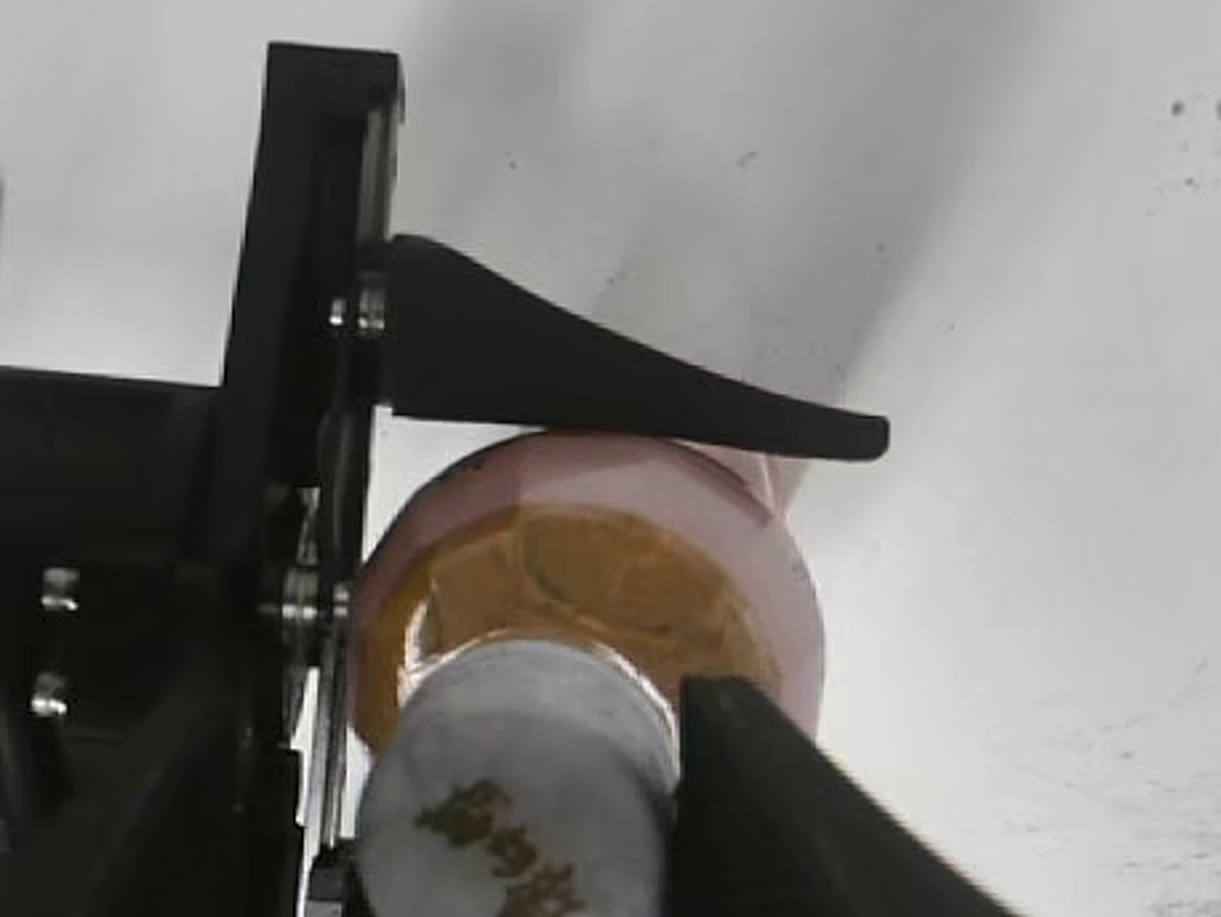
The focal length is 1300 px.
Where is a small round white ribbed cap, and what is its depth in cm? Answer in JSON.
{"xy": [513, 811], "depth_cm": 11.9}
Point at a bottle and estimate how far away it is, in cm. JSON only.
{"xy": [574, 571], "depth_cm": 16.2}
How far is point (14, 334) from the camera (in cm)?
35.9
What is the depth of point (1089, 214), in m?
0.295
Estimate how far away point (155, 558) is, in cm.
16.3
